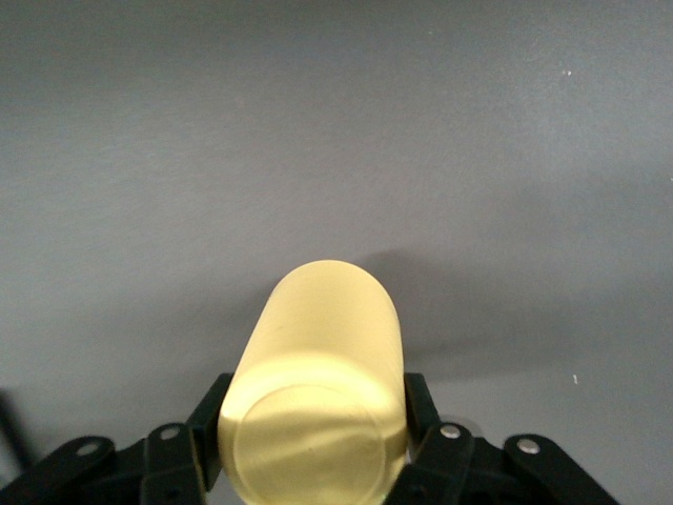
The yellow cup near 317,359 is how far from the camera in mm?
I'd say 113 millimetres.
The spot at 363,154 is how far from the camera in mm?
I'd say 231 millimetres.
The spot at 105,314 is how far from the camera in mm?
I'd say 259 millimetres.
